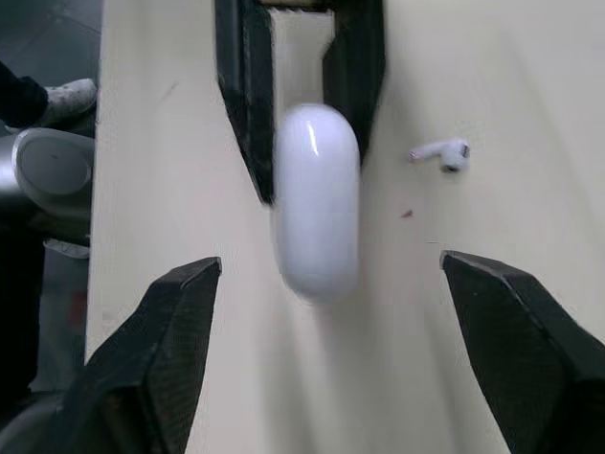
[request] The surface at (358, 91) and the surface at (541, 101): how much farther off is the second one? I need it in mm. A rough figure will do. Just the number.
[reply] 104
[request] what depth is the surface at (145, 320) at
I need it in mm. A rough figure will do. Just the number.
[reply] 66
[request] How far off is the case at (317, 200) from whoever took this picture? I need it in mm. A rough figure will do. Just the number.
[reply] 88
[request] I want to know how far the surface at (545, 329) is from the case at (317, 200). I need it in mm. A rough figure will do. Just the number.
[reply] 51
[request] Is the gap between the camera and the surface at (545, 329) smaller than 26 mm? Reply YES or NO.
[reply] NO
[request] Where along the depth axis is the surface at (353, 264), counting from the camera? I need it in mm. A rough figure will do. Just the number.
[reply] 94
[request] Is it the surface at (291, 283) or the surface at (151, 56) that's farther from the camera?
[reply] surface at (151, 56)
